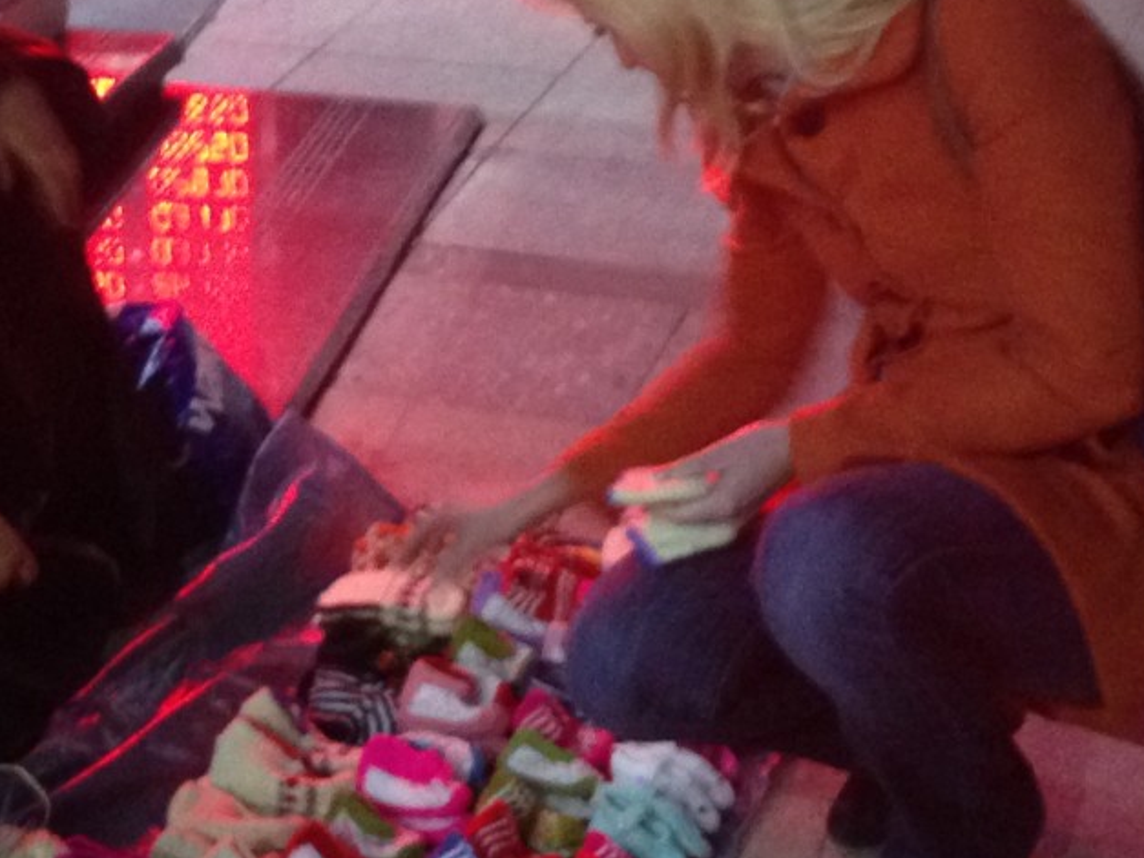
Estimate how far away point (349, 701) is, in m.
3.39
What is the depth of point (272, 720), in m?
3.34
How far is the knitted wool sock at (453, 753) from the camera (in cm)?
324.4
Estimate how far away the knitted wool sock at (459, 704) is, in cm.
334.6
